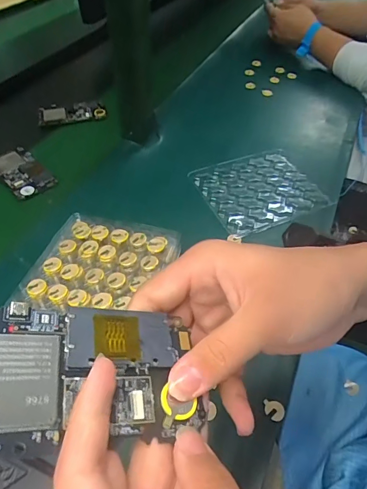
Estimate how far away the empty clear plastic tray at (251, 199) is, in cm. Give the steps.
Edges: (188, 175), (331, 203)
True span ≈ 21.5 cm
Span in pixels = sqrt((331 - 188)^2 + (203 - 175)^2) = 146 px
Focal length ≈ 370 px
Distance from the camera = focal length * true span / span in pixels = 370 * 21.5 / 146 = 54.5 cm
